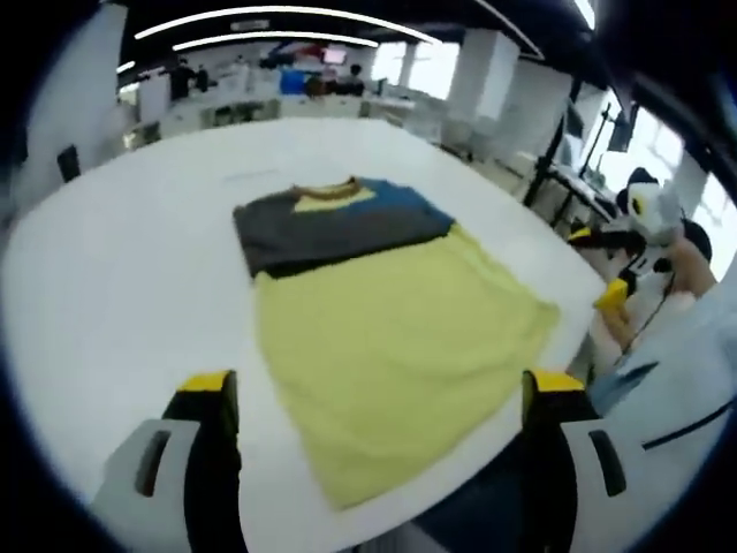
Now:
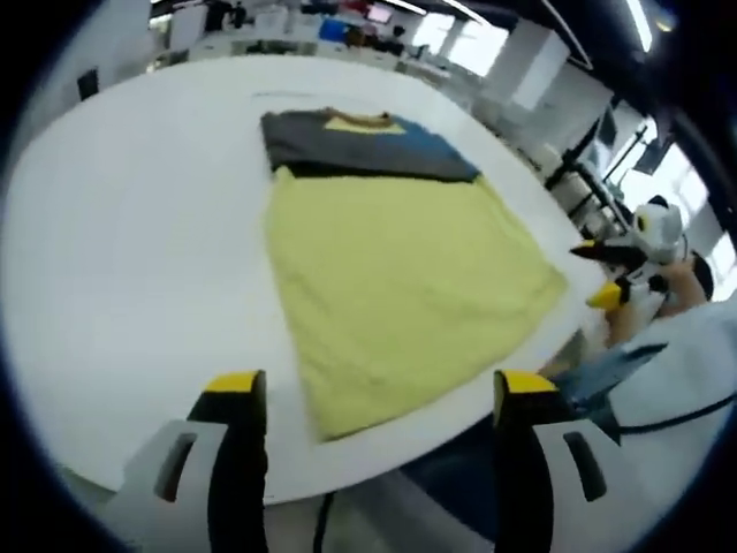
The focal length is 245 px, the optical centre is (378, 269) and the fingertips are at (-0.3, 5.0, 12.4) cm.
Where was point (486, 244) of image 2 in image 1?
[468, 303]
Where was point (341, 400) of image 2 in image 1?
[347, 475]
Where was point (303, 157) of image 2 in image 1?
[279, 257]
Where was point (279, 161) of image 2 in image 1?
[256, 267]
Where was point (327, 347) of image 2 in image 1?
[327, 437]
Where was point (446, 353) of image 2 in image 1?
[436, 422]
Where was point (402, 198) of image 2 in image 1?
[378, 277]
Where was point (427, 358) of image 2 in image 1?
[418, 432]
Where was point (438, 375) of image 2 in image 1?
[430, 443]
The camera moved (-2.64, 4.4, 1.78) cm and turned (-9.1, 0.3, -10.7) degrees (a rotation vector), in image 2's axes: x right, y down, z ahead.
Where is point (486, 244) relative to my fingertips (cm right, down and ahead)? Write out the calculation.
Match in image 1: (468, 303)
Lens distortion: too large to triangulate
Estimated depth ≈ 27.1 cm
Right of the camera ≈ 12.9 cm
Down from the camera ≈ -2.9 cm
From the fingertips = (right, down, depth) - fingertips = (12.9, -2.9, 27.1) - (-0.3, 5.0, 12.4) = (13.2, -7.9, 14.7) cm
Would the fingertips close on that exact spot? no
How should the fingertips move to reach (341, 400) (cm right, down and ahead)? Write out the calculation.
Match in image 1: (347, 475)
Lens distortion: too large to triangulate
Estimated depth ≈ 13.4 cm
Right of the camera ≈ -2.3 cm
Down from the camera ≈ 8.1 cm
From the fingertips = (right, down, depth) - fingertips = (-2.3, 8.1, 13.4) - (-0.3, 5.0, 12.4) = (-2.0, 3.1, 1.0) cm
Would the fingertips close on that exact spot? no
